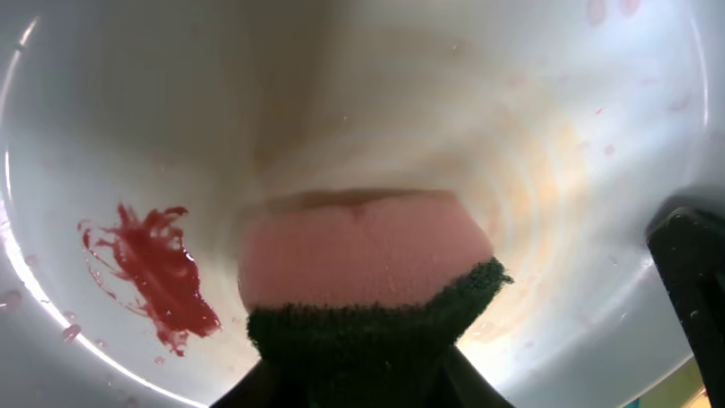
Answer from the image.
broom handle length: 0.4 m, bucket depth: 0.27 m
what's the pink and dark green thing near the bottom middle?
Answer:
sponge
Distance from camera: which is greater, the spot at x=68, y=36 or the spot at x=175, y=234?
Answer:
The spot at x=175, y=234.
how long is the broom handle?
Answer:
0.4 m
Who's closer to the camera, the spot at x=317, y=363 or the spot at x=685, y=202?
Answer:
The spot at x=317, y=363.
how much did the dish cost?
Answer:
can't tell from the photo
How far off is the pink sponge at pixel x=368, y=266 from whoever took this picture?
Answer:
7.6cm.
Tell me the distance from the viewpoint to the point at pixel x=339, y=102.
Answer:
7.5cm.
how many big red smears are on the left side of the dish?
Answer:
there's one big red smear.
